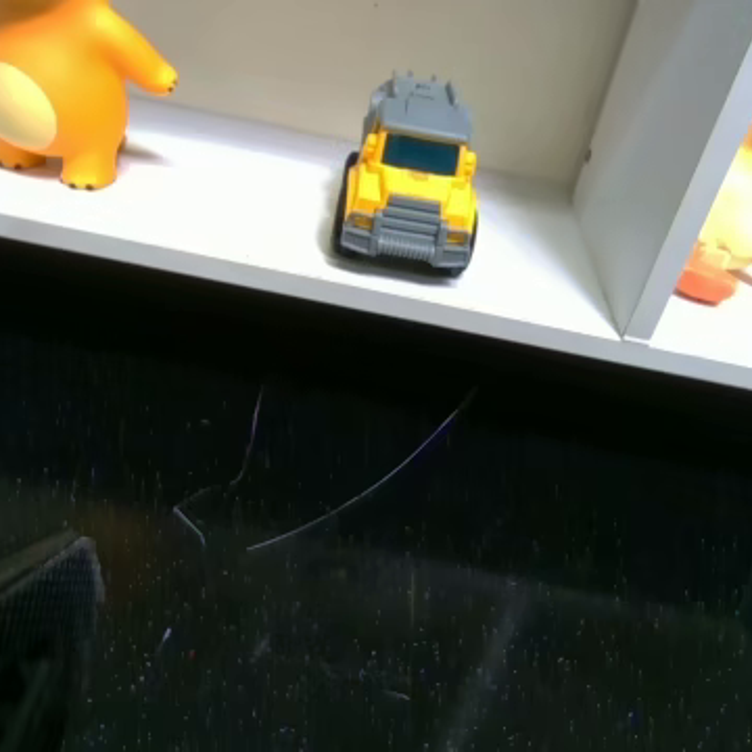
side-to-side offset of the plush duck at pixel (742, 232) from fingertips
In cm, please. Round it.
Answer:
Right: 17 centimetres
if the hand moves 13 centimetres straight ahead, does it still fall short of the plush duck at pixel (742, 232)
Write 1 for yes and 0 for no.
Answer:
1
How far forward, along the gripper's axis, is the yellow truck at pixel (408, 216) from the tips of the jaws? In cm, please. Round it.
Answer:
22 centimetres
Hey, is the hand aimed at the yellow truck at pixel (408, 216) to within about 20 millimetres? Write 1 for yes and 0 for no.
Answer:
1
